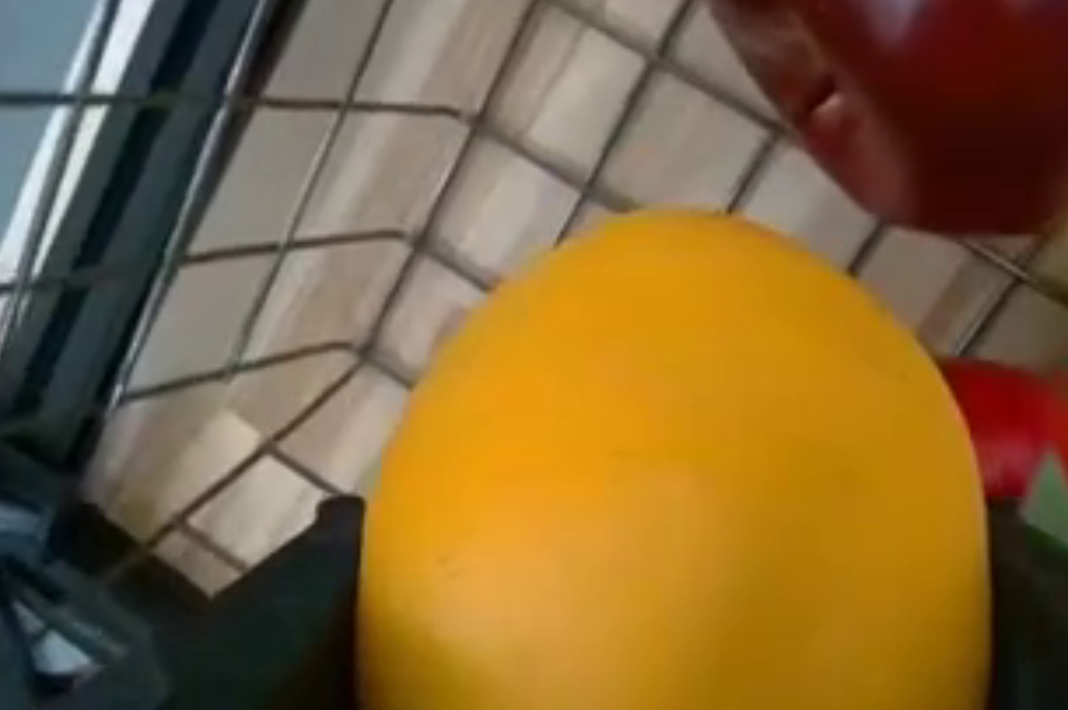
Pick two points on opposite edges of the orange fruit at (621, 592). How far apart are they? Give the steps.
Real span ≈ 4.7 cm
Edge pixels: (362, 592), (985, 592)
Span in pixels = 985 - 362 = 623 px
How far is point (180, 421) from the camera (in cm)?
26.8
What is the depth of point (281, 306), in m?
0.253
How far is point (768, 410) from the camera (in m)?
0.082
